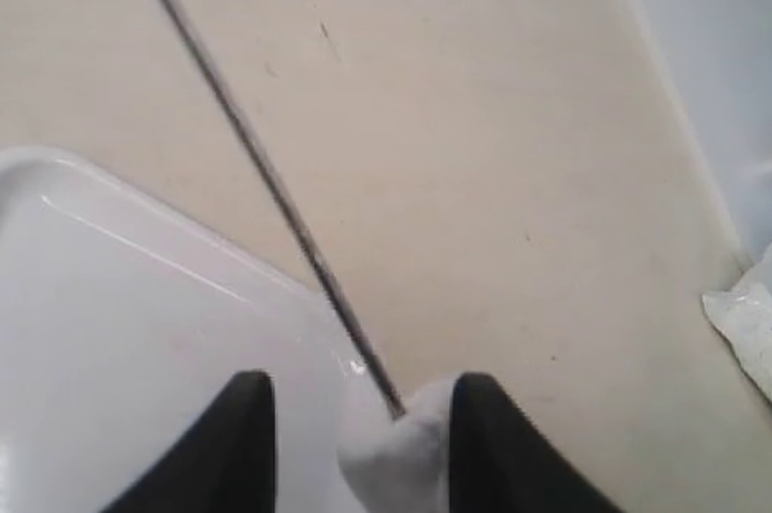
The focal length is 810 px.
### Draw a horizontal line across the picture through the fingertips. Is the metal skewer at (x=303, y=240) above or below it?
Above.

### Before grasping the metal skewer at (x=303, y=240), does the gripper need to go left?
Yes.

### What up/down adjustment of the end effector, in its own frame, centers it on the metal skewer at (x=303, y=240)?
Down: 74 mm.

